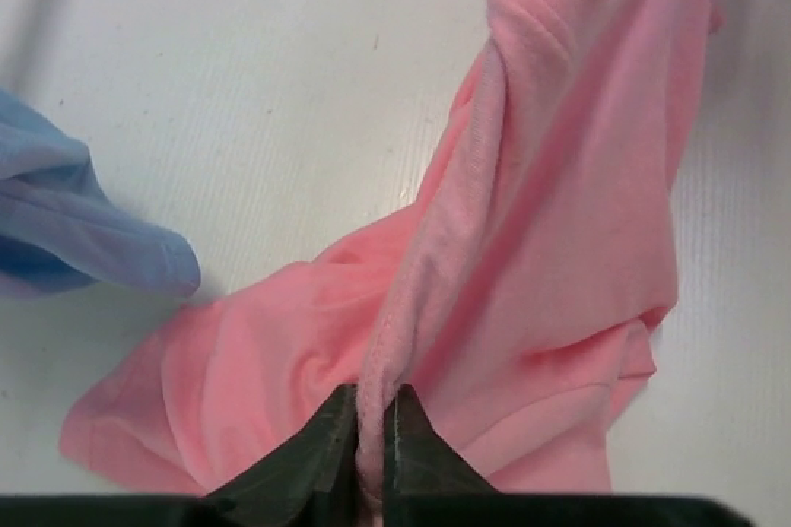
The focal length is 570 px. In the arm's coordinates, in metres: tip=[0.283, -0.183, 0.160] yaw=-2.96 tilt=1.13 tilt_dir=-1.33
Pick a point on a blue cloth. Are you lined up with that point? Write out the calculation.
Blue cloth: at (19, 224)
Where the gripper would land, going straight down: (419, 441)
Error right in the picture ~ -0.132 m
Error up in the picture ~ 0.069 m
Picture right, in the arm's axes = (cos(yaw), sin(yaw)) = (cos(-2.96), sin(-2.96)) = (-0.984, -0.181)
Picture up, in the arm's axes = (-sin(yaw), cos(yaw)) = (0.181, -0.984)
Move = error right * picture right + error up * picture up = -0.132 * (-0.984, -0.181) + 0.069 * (0.181, -0.984) = (0.142, -0.044) m
Target = tip + move = (0.283, -0.183) + (0.142, -0.044) = (0.425, -0.227) m
Distance to move = sqrt(0.142**2 + (-0.044)**2) = 0.149 m
Lined up (within 0.02 m)? 0.149 >= 0.02, so no
